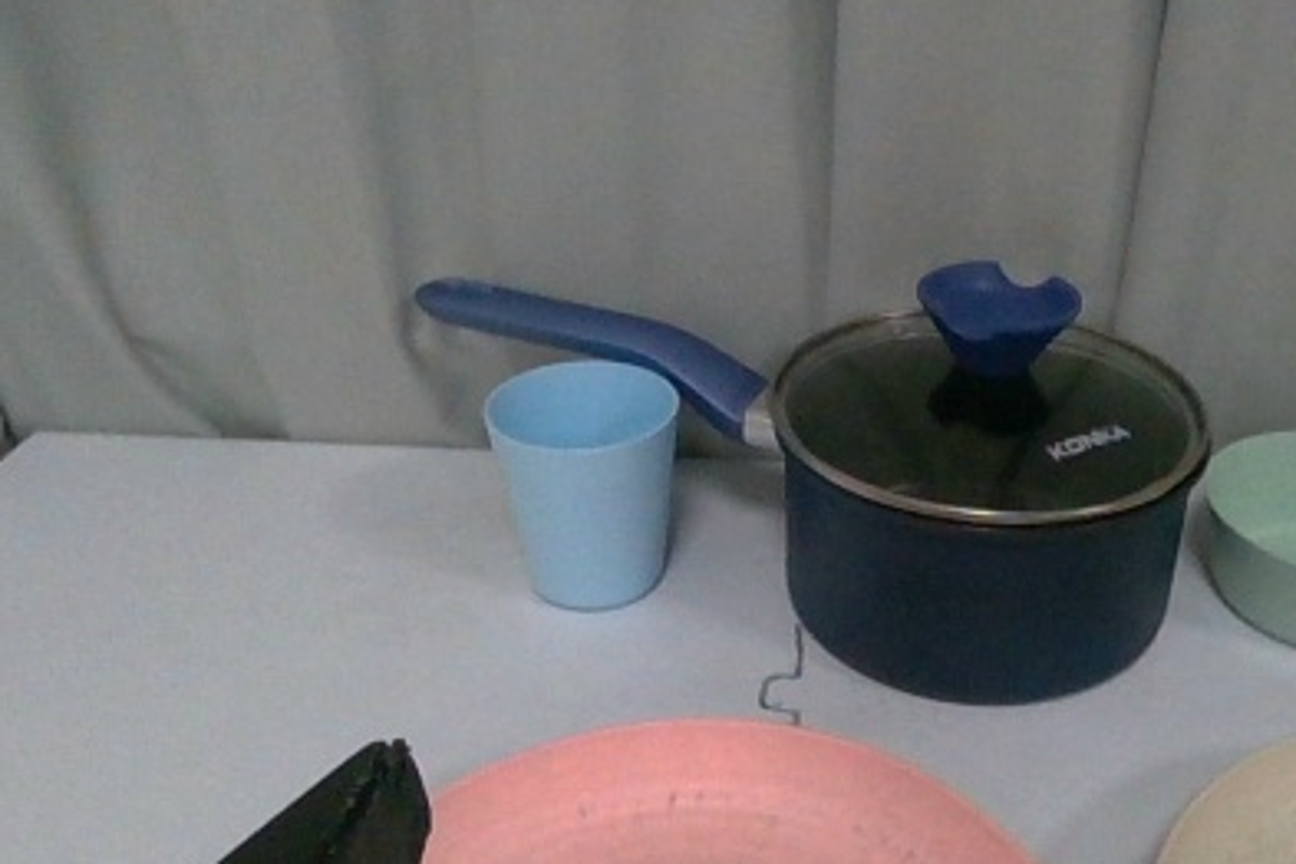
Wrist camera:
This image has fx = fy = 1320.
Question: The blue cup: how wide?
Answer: 63mm.

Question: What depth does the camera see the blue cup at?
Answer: 520mm.

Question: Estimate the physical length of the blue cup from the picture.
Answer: 104mm.

